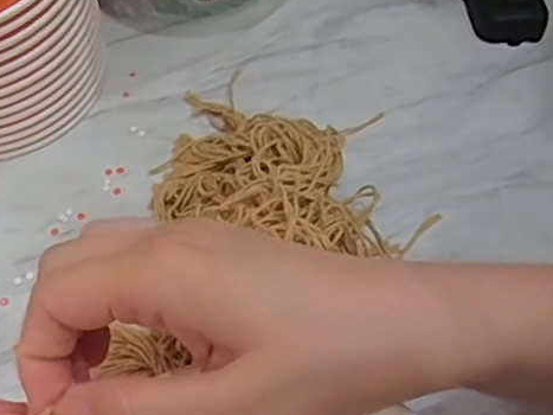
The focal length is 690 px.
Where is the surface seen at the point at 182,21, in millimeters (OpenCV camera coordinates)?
(-70, -136, 521)

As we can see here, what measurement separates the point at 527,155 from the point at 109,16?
0.312 metres

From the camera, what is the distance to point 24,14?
39.0cm

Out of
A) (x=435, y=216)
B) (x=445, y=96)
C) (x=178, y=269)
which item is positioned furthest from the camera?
(x=445, y=96)

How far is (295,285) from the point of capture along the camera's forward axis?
200 millimetres

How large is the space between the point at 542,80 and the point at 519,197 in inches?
4.26

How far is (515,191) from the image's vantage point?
17.84 inches

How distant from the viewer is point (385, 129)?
48.1 centimetres

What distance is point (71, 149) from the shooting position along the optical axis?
46.4 centimetres

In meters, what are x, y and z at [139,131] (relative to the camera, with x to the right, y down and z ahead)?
(-0.094, -0.052, 0.476)

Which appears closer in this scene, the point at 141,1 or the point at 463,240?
the point at 463,240

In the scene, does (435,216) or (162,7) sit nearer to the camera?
(435,216)

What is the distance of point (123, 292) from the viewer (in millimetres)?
200

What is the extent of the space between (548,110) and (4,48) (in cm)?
35.7

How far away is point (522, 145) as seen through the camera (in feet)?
1.579

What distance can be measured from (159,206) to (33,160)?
9.6 centimetres

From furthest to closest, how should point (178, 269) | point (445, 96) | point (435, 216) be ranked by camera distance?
point (445, 96) → point (435, 216) → point (178, 269)

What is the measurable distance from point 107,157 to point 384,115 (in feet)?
0.625

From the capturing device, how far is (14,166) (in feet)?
1.489

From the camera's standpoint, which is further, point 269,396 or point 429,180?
point 429,180

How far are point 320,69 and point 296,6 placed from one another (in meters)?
0.068

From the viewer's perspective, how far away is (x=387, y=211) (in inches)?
17.40

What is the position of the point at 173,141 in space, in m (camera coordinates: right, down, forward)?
(-0.070, -0.044, 0.468)
